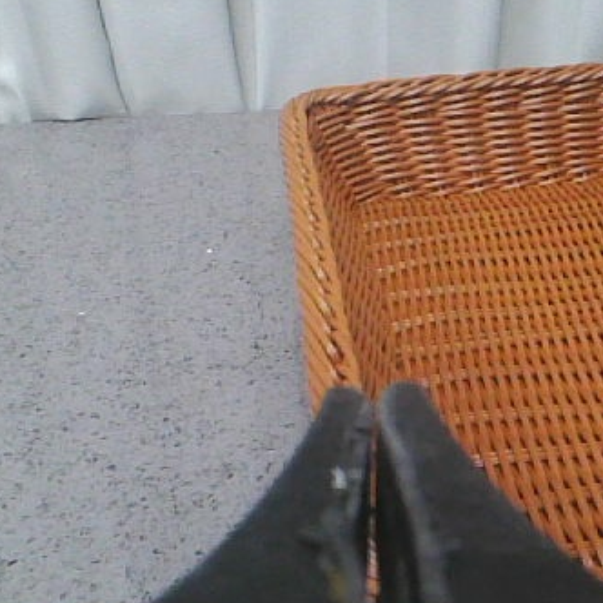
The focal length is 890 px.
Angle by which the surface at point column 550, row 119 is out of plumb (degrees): 18
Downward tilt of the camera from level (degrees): 33
